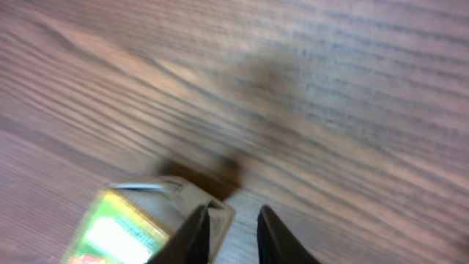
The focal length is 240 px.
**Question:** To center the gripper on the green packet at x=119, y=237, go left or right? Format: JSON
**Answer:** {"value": "left"}

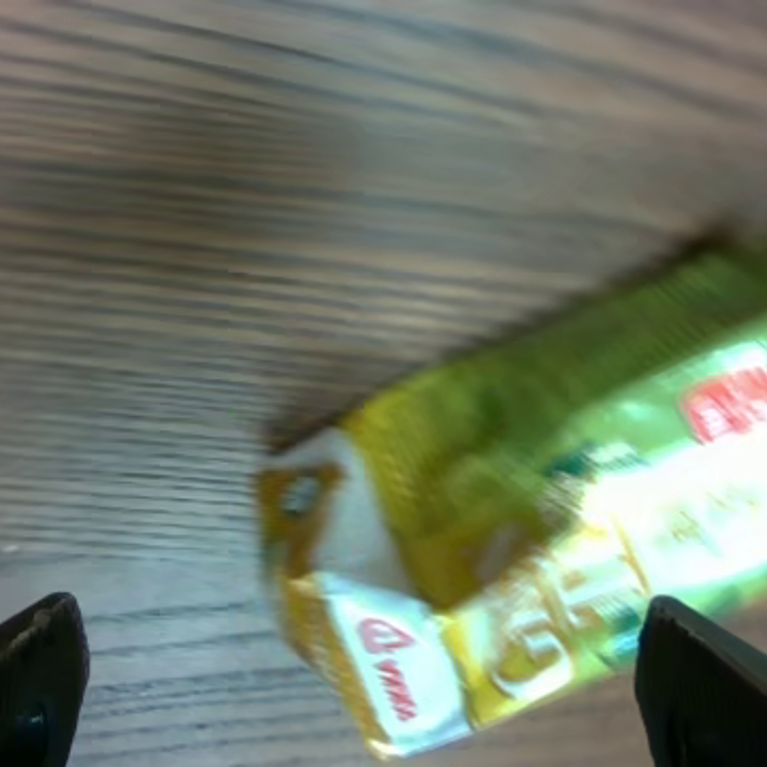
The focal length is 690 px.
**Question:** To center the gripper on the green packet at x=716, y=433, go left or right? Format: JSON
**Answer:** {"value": "right"}

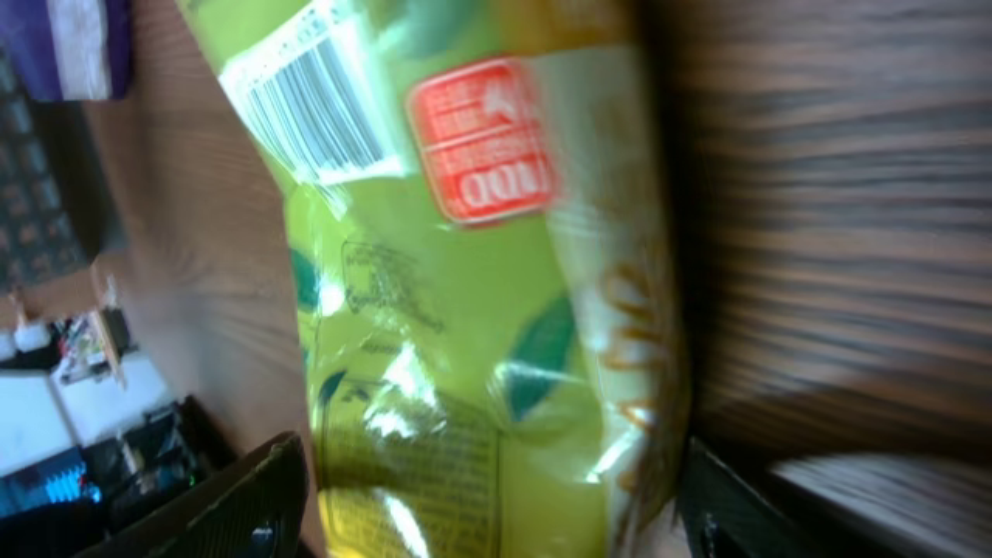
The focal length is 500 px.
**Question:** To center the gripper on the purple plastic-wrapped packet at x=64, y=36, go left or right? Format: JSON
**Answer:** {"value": "left"}

